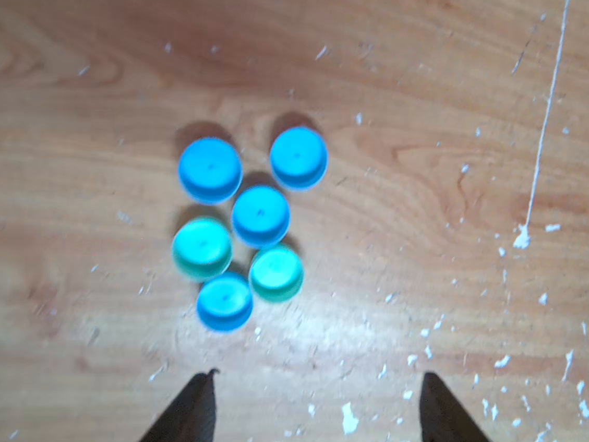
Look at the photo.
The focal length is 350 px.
Query: What's the blue cap at pixel (x=208, y=164)'s width?
Result: Close to 2.7 centimetres.
Query: Checking: how far is the blue cap at pixel (x=208, y=164) from my camera right now?
Result: Approximately 15.2 centimetres.
